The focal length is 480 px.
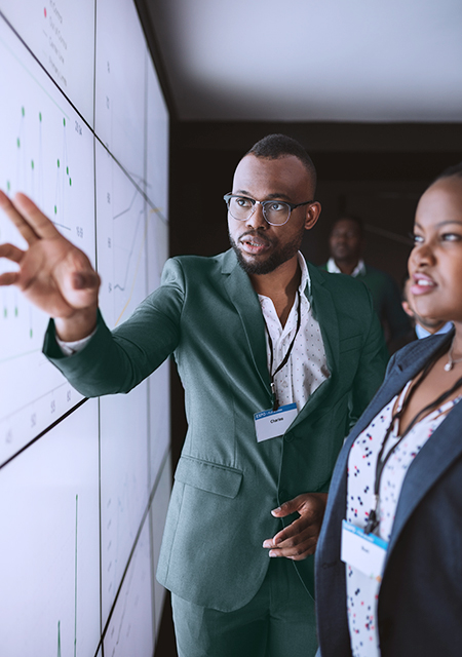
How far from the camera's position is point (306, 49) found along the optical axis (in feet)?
9.76

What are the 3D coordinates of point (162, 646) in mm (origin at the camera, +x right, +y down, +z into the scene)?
(-392, 1825, 2775)

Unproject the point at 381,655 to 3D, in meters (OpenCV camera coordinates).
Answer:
(0.28, 0.60, 0.89)

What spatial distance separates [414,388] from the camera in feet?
3.28

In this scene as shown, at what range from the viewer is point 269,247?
1.37 meters

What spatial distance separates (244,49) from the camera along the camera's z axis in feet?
9.78

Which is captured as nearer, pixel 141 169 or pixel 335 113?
pixel 141 169

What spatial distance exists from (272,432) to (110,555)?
2.48 feet

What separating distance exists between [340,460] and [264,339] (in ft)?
1.27

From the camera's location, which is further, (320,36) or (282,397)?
(320,36)

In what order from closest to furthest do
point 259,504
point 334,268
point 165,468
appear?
point 259,504
point 165,468
point 334,268

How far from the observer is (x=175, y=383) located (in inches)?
172

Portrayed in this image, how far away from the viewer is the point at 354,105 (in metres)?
4.02

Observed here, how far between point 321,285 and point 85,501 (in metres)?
0.92

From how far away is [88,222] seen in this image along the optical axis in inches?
53.3

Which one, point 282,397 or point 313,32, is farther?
point 313,32

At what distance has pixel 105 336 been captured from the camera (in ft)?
2.91

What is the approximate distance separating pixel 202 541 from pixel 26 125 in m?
1.06

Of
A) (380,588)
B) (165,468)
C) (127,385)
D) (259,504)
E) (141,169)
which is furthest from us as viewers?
(165,468)

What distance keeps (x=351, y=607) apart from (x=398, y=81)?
3581mm

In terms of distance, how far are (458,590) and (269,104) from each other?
12.9 ft

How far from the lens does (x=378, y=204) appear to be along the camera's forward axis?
6.32m

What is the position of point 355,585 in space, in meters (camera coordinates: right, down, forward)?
(0.25, 0.52, 0.98)
